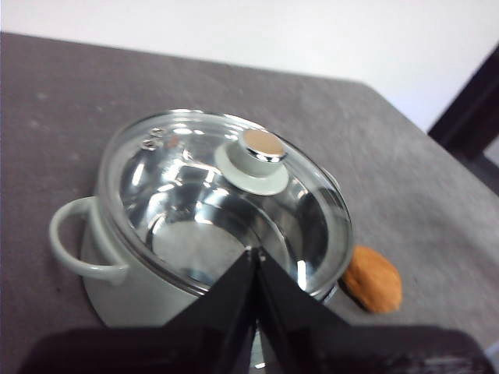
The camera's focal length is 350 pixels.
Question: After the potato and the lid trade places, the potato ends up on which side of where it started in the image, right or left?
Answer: left

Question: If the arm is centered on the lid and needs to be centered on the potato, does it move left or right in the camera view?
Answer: right

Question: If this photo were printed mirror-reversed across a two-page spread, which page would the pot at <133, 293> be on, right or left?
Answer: right

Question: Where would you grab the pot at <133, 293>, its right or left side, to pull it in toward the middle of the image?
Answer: right

